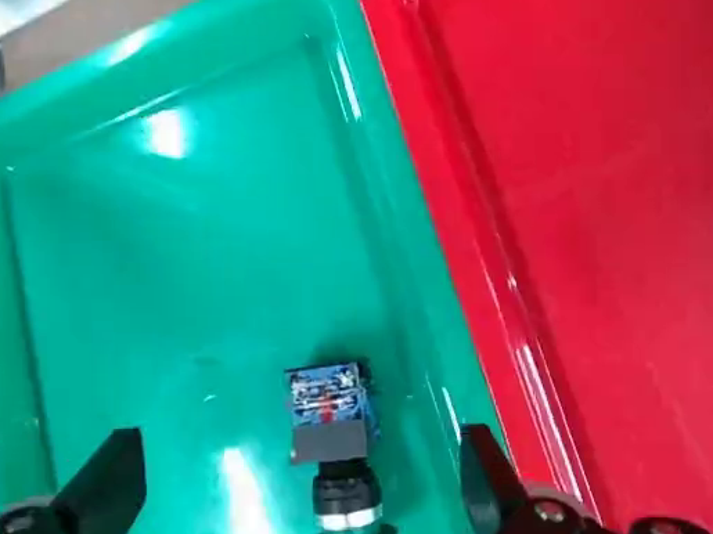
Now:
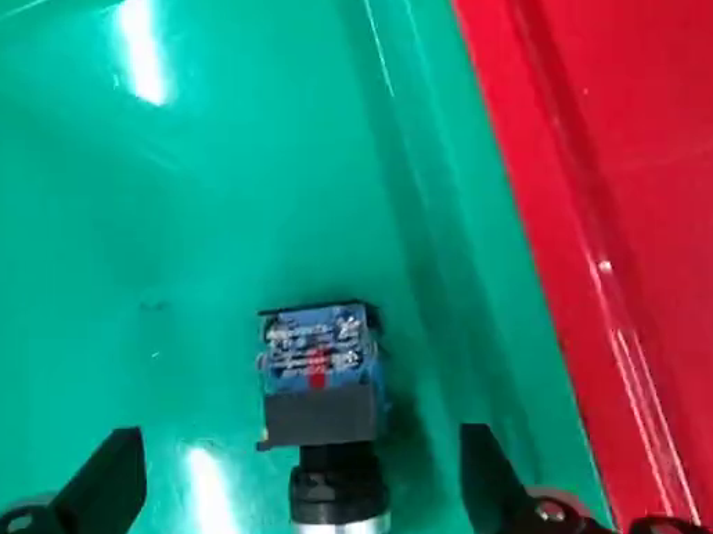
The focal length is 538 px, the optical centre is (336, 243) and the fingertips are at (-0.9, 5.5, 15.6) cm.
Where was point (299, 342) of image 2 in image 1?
[313, 391]
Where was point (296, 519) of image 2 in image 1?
[318, 512]
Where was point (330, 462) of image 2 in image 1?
[339, 472]
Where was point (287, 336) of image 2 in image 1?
[304, 387]
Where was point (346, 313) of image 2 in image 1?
[344, 369]
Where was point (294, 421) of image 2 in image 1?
[312, 445]
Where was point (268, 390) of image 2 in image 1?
[294, 424]
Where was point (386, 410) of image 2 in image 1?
[377, 433]
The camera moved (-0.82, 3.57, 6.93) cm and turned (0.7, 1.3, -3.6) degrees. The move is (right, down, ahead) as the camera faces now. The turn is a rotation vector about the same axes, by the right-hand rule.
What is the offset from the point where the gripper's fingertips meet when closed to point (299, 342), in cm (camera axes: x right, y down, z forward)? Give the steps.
Same point in image 1: (313, 391)
Lens distortion: small
Without the rotation = (313, 391) rotated by (-0.7, -1.3, 3.6) degrees = (291, 396)
Disparity in y = 396 − 342 = 54 px
Pixels from centre = 396 − 243 = 153 px
Depth = (focal length × move down − pixels from centre × move ahead) ÷ disparity = (538 × 3.57 − 153 × 6.93) ÷ 54 = (1920.66 − 1060.29) ÷ 54 = 860.37 ÷ 54 = 15.9 cm
Right of the camera = (x − centre x) × depth ÷ focal length = (299 − 336) × 15.9 ÷ 538 = -1.1 cm
Down from the camera = (y − centre y) × depth ÷ focal length = (342 − 243) × 15.9 ÷ 538 = 2.9 cm
Offset = (right, down, depth) − fingertips = (-1.1, 2.9, 15.9) − (-0.9, 5.5, 15.6) = (-0.2, -2.6, 0.3) cm
If I closed now, would that point be between the fingertips? no
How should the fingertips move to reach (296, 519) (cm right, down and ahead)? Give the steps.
Same point in image 1: (318, 512)
Lens distortion: small
Without the rotation = (318, 512) rotated by (-0.7, -1.3, 3.6) degrees = (288, 519)
Disparity in x = 288 − 296 = -8 px, too small to triangulate
Estimated depth ≈ 15.1 cm
Right of the camera = (x − centre x) × depth ÷ focal length = (296 − 336) × 15.1 ÷ 538 = -1.1 cm
Down from the camera = (y − centre y) × depth ÷ focal length = (519 − 243) × 15.1 ÷ 538 = 7.7 cm
Offset = (right, down, depth) − fingertips = (-1.1, 7.7, 15.1) − (-0.9, 5.5, 15.6) = (-0.2, 2.2, -0.5) cm
If I closed now, would that point be between the fingertips? no
